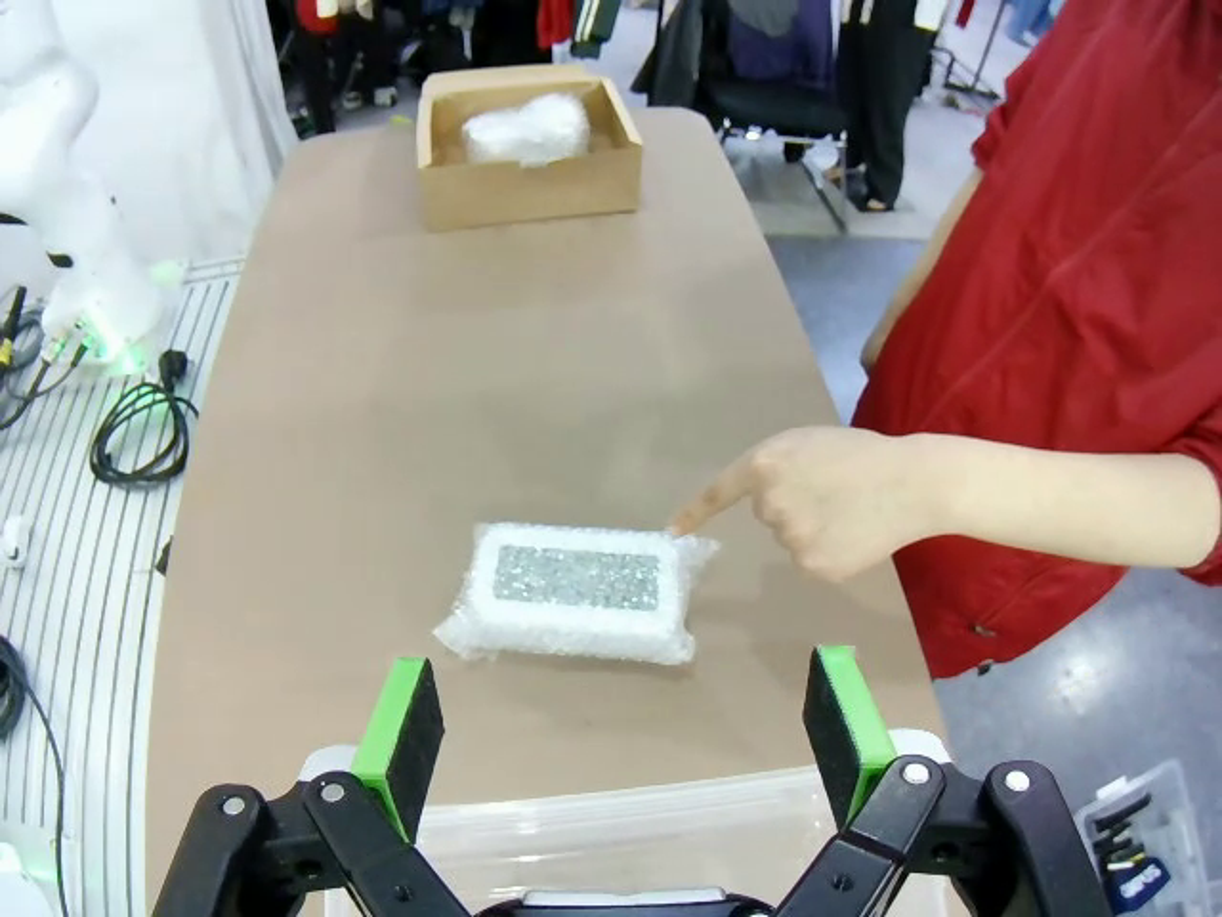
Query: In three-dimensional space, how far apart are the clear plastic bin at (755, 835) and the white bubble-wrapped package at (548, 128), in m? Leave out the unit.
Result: 0.754
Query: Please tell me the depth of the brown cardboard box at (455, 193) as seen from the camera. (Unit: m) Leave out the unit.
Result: 0.698
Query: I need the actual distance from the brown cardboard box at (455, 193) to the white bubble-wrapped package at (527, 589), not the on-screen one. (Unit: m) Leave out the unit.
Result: 0.465
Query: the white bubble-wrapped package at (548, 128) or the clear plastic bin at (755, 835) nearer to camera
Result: clear plastic bin
